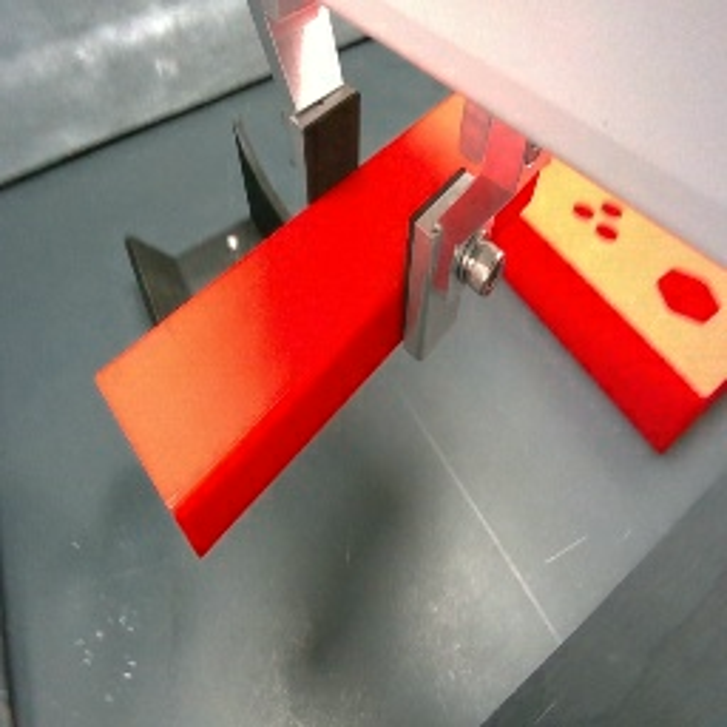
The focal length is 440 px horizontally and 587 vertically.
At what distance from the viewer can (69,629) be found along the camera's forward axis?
0.240 m

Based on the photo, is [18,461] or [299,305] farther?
[18,461]

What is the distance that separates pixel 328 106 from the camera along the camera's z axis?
129 millimetres

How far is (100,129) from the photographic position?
0.449m

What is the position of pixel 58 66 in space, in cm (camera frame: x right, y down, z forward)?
(-29.5, -22.2, 43.6)

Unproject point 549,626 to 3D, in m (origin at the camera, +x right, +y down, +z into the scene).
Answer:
(0.103, 0.105, 0.234)

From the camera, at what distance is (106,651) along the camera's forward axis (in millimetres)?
235

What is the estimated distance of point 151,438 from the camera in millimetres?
100

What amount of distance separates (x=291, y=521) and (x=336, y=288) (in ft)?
0.564

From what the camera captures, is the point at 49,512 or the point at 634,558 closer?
the point at 634,558

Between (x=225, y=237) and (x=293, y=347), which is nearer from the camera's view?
(x=293, y=347)

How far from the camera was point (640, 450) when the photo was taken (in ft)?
0.918

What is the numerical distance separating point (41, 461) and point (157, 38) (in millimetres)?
354

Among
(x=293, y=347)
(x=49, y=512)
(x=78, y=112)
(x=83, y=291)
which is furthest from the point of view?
(x=78, y=112)

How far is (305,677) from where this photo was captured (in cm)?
22.7

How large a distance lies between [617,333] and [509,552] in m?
0.123

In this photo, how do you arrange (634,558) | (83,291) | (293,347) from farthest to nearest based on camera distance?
(83,291) → (634,558) → (293,347)

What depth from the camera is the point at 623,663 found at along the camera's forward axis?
0.199m

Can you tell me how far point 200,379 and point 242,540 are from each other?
6.83 inches

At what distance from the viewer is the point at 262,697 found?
8.77 inches

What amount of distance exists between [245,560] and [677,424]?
260mm

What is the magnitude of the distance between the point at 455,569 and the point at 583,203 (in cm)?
21.5

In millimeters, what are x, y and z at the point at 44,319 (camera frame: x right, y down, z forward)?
(-246, -26, 348)
